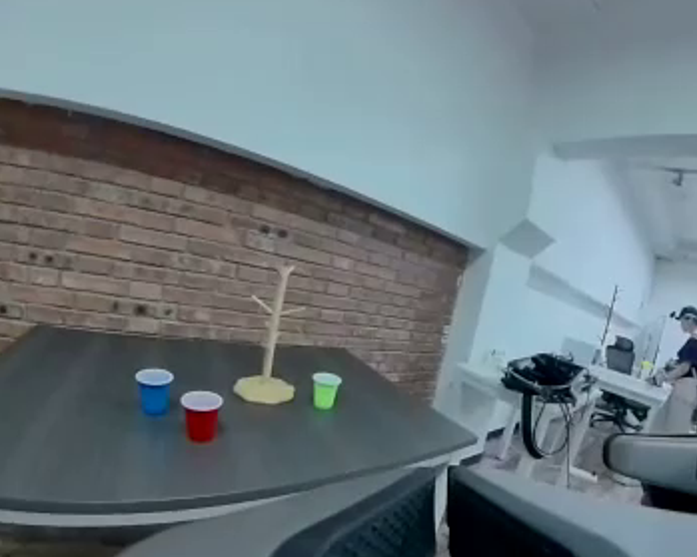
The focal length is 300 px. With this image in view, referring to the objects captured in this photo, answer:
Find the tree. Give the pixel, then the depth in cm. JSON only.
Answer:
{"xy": [266, 392], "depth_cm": 80.3}

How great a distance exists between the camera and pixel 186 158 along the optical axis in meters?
1.073

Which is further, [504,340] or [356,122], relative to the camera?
[504,340]

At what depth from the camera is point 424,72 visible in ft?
4.263

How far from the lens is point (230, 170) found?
1151 mm

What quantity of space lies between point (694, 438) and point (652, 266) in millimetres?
6557

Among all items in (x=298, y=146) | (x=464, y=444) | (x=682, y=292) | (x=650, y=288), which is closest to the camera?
(x=464, y=444)

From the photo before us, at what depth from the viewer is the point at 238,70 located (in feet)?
3.217

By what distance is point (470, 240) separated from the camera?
5.152 feet

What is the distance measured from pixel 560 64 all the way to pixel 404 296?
1892 mm

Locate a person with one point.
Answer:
[692,348]

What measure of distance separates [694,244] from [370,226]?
5.662 metres

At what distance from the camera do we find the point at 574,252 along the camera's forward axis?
2.164 metres

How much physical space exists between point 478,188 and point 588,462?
8.301 feet

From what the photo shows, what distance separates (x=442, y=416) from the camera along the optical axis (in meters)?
0.828

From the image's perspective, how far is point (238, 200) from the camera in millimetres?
1178

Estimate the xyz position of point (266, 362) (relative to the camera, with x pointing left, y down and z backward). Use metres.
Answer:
(0.227, 0.221, -0.822)

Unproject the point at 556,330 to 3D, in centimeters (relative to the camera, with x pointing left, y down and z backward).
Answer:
(-194.4, 46.4, -238.8)

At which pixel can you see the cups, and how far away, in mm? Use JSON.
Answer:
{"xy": [202, 414], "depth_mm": 540}

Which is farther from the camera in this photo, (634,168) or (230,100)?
(634,168)
